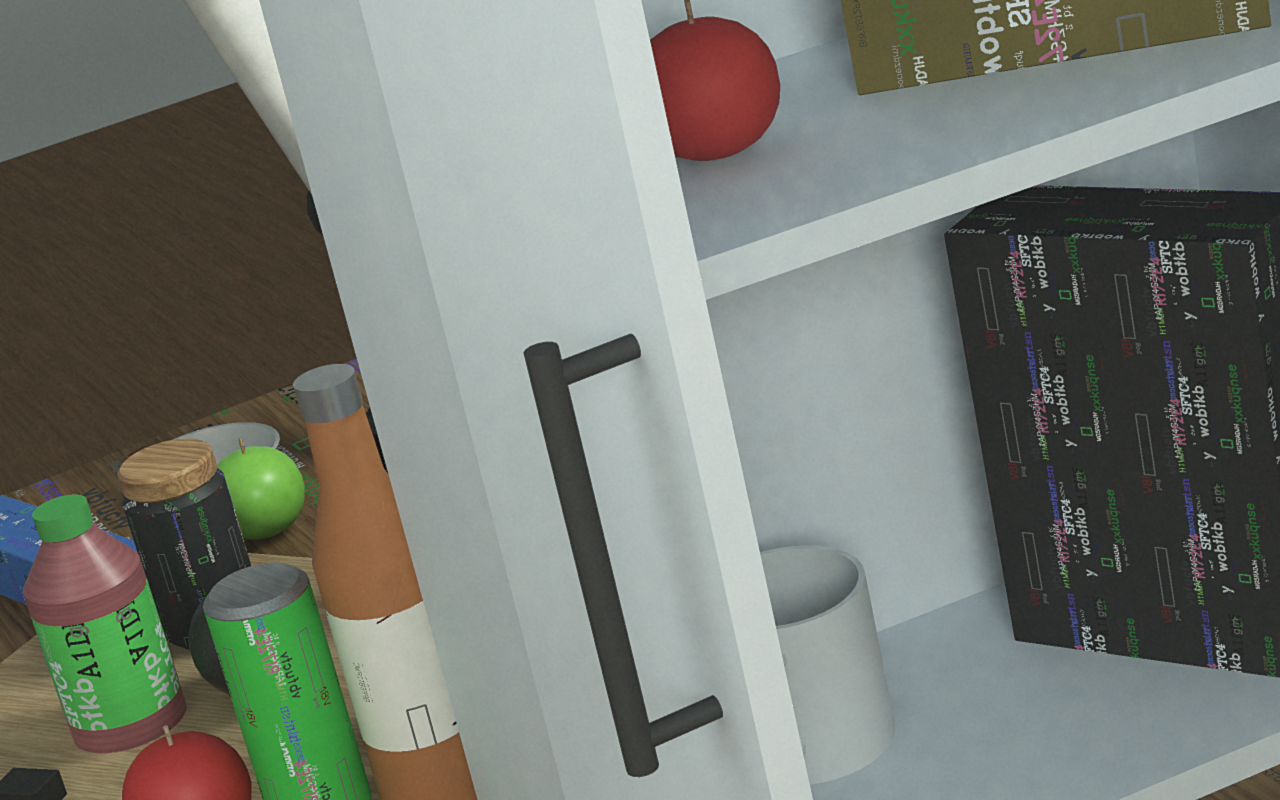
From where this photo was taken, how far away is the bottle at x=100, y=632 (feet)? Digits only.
4.7
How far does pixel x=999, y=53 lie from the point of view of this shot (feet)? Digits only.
3.8
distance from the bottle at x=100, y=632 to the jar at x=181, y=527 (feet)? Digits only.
0.3
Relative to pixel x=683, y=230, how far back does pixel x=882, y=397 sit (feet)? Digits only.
1.8
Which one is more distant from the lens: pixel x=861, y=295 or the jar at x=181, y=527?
jar at x=181, y=527
